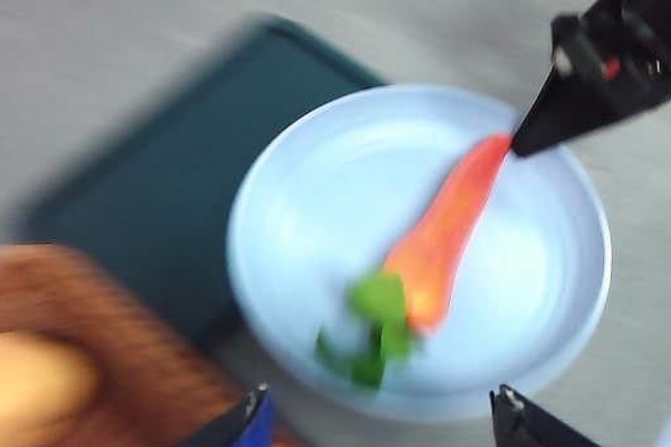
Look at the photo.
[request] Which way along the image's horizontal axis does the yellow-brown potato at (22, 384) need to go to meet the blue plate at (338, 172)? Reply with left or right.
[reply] right
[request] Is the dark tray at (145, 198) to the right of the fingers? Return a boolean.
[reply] false
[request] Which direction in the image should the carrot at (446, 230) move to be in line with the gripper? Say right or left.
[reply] left
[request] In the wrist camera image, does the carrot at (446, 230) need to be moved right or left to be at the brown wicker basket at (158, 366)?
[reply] left
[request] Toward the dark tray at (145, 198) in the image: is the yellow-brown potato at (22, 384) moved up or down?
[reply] up
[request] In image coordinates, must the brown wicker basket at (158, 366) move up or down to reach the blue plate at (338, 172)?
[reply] up
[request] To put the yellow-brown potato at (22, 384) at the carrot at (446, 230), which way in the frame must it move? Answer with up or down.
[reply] up
